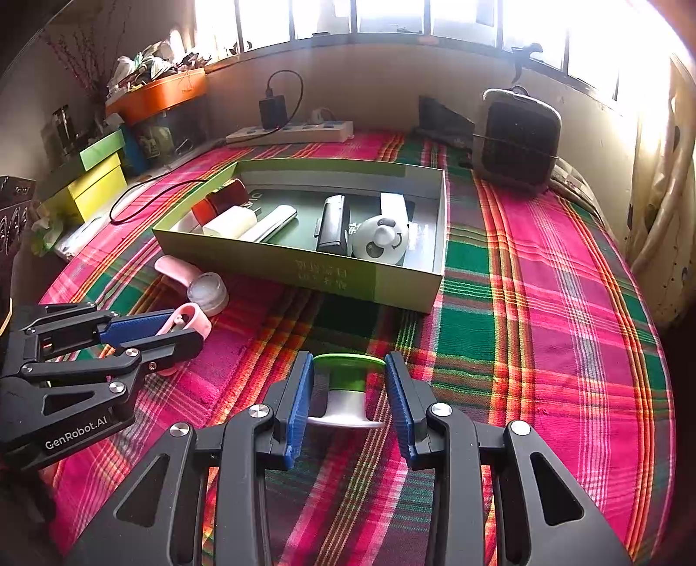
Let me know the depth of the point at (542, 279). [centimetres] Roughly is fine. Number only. 18
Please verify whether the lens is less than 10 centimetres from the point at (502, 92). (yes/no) No
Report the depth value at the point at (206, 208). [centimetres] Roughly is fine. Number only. 22
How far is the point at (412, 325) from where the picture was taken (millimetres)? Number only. 158
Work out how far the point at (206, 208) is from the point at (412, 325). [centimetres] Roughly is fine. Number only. 21
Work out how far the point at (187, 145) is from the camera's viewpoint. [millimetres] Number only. 503
